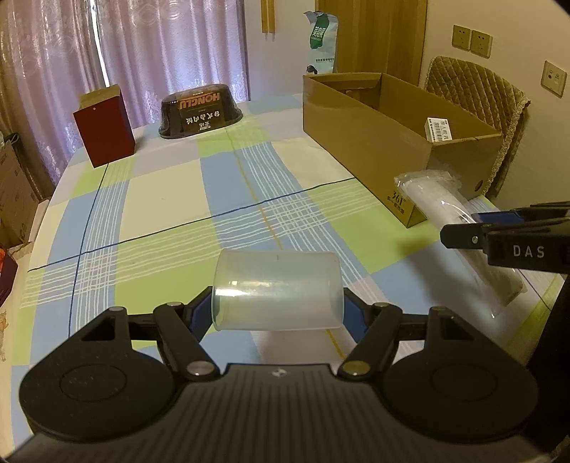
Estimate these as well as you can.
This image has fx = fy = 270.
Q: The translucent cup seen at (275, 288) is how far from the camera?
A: 135 mm.
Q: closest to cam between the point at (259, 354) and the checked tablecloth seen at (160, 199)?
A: The point at (259, 354).
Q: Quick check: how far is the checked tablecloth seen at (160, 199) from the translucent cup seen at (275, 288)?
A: 336 mm.
